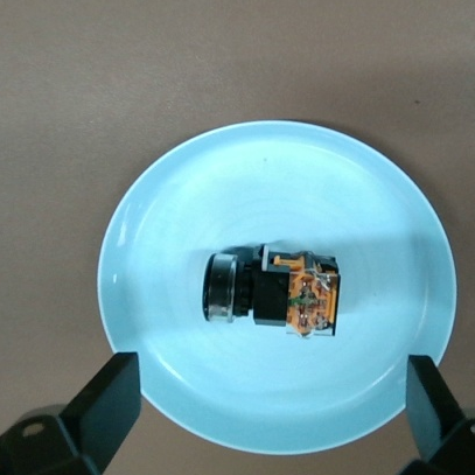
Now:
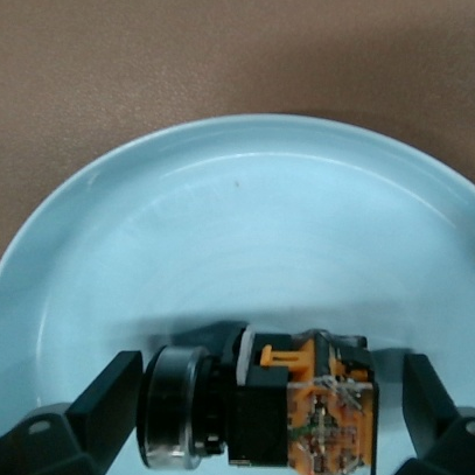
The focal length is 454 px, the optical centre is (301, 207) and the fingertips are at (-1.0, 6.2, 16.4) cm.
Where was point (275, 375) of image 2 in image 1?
[282, 268]
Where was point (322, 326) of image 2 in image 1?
[309, 249]
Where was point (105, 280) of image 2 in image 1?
[179, 213]
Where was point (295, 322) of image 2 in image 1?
[294, 246]
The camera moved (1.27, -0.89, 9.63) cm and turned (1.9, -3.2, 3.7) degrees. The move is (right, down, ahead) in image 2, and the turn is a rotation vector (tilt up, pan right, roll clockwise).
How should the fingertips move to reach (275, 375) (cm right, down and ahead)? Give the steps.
In image 1: (282, 268)
Lens distortion: small
With the camera's turn undone = (282, 268) rotated by (-1.9, 3.2, -3.7) degrees = (312, 284)
Shift in y = 284 - 375 = -91 px
Pixels from centre = 284 - 207 = 77 px
Depth = (focal length * move down - pixels from centre * move ahead) / shift = (454 * (-0.89) - 77 * 9.63) / (-91) = (-404.06 - 741.51) / (-91) = -1145.57 / (-91) = 12.6 cm
Right of the camera = (x - centre x) * depth / focal length = (275 - 301) * 12.6 / 454 = -0.7 cm
Down from the camera = (y - centre y) * depth / focal length = (375 - 207) * 12.6 / 454 = 4.7 cm
From the fingertips = (right, down, depth) - fingertips = (-0.7, 4.7, 12.6) - (-1.0, 6.2, 16.4) = (0.3, -1.5, -3.8) cm
Between the fingers? no
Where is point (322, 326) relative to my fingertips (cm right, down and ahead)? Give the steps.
In image 1: (309, 249)
Lens distortion: small
With the camera's turn undone = (309, 249) rotated by (-1.9, 3.2, -3.7) degrees = (338, 263)
Shift in y = 263 - 326 = -63 px
Pixels from centre = 263 - 207 = 56 px
Depth = (focal length * move down - pixels from centre * move ahead) / shift = (454 * (-0.89) - 56 * 9.63) / (-63) = (-404.06 - 539.28) / (-63) = -943.34 / (-63) = 15.0 cm
Right of the camera = (x - centre x) * depth / focal length = (322 - 301) * 15.0 / 454 = 0.7 cm
Down from the camera = (y - centre y) * depth / focal length = (326 - 207) * 15.0 / 454 = 3.9 cm
From the fingertips = (right, down, depth) - fingertips = (0.7, 3.9, 15.0) - (-1.0, 6.2, 16.4) = (1.7, -2.3, -1.4) cm
Between the fingers? no
